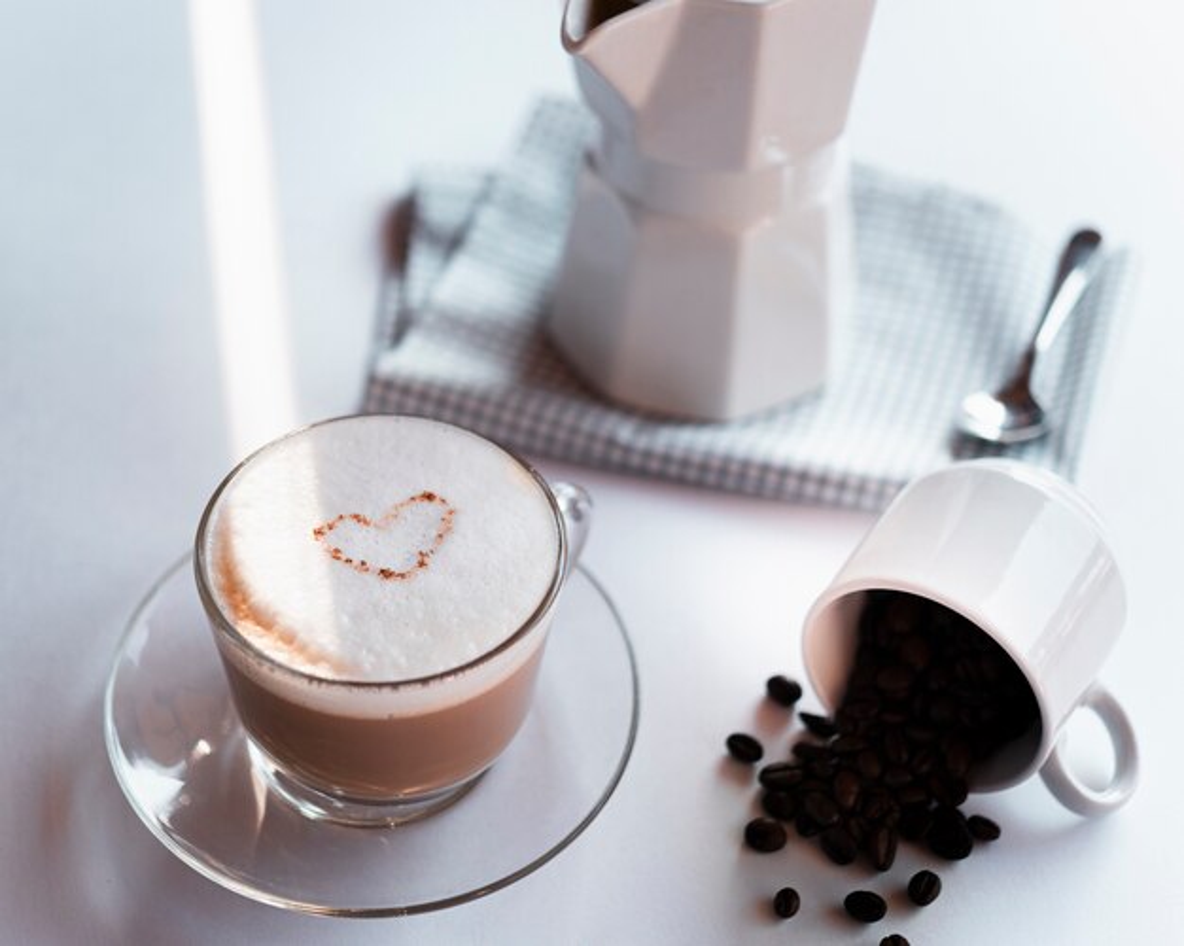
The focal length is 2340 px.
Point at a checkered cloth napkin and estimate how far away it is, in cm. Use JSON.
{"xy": [795, 447], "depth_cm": 72.2}
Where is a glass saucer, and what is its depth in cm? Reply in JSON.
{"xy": [339, 859], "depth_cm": 59.2}
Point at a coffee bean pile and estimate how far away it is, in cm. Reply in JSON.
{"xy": [895, 746], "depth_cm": 62.6}
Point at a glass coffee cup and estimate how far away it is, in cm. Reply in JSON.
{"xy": [384, 608], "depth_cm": 56.7}
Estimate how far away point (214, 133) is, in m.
0.814
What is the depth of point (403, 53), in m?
0.860
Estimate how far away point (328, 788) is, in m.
0.602
